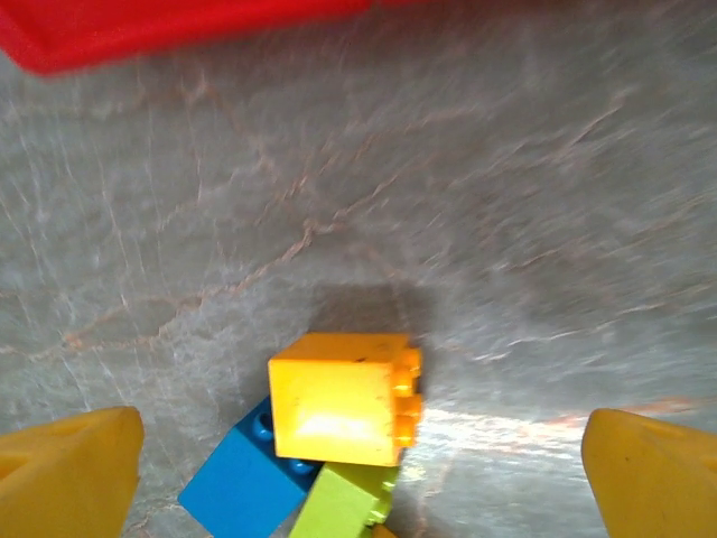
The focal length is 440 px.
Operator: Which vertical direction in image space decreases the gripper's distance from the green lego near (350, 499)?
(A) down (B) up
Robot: (A) down
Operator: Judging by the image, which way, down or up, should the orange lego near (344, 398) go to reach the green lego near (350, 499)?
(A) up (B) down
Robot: (B) down
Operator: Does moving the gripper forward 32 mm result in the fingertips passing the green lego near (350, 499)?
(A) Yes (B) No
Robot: (A) Yes
